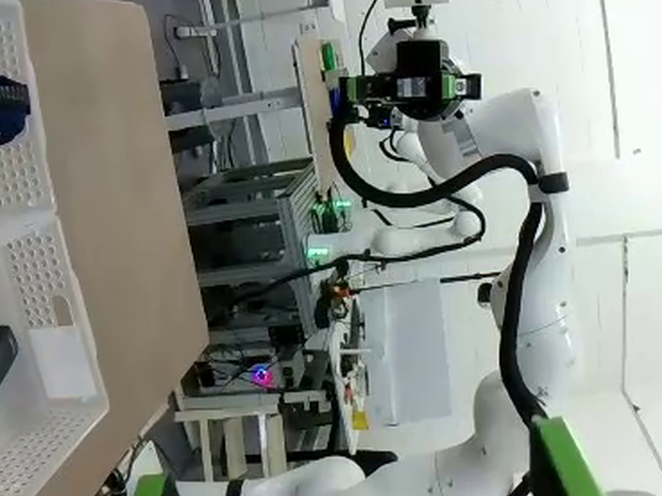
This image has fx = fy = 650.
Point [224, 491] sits 0.95 meters from the camera.
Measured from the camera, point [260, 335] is 2.93 meters away.
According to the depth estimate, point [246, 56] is 4.23 meters from the camera.
